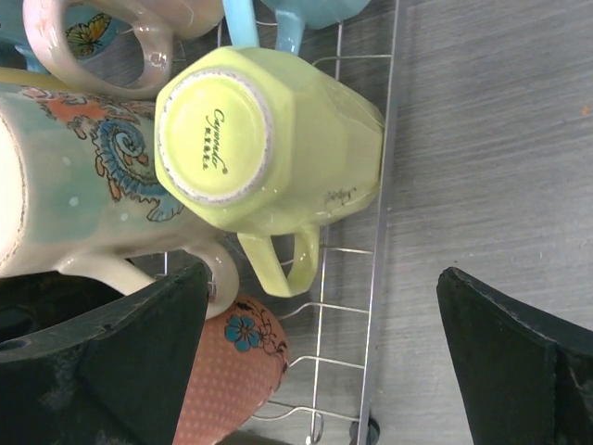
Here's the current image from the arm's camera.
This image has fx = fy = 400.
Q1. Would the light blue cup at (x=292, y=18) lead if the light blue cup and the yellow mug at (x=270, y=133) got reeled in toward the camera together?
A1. no

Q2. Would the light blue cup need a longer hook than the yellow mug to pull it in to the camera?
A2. yes

